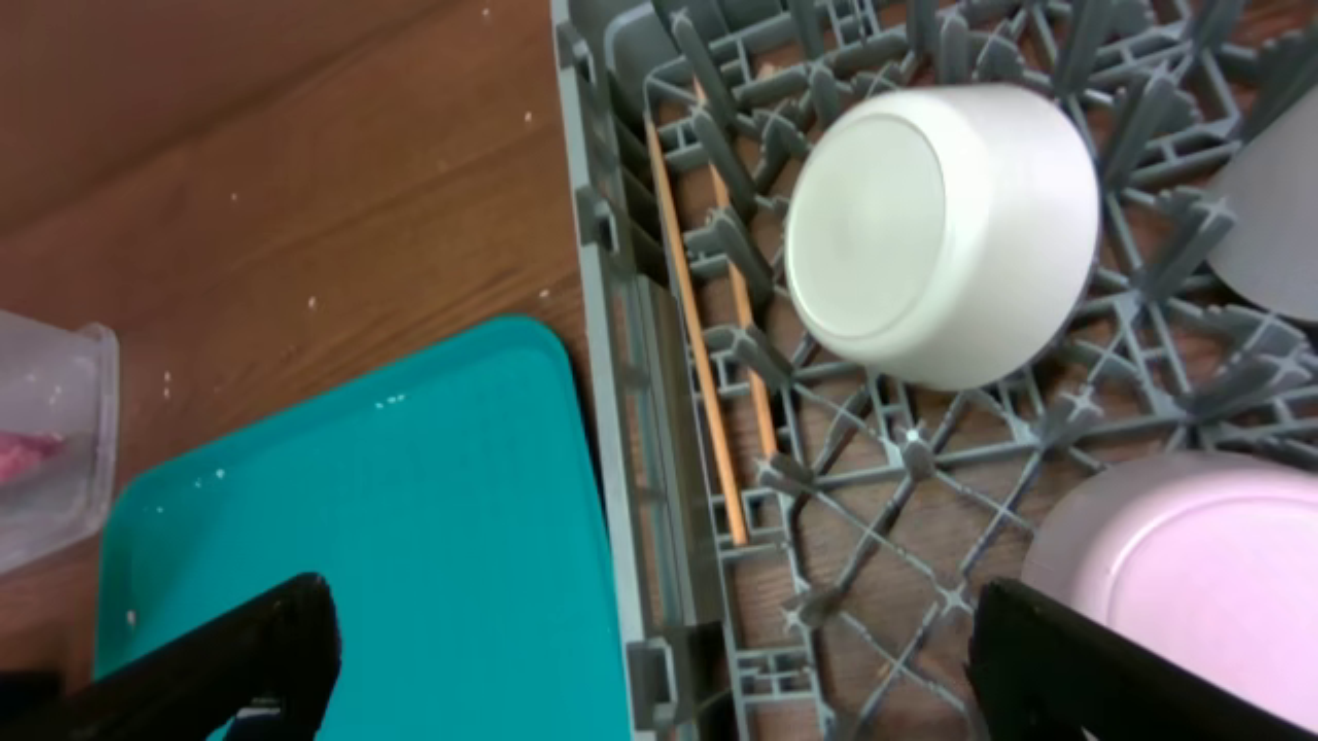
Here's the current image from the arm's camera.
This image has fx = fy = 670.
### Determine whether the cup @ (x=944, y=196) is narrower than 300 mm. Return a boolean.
true

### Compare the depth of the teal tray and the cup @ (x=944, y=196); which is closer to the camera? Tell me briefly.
The cup is nearer the lens.

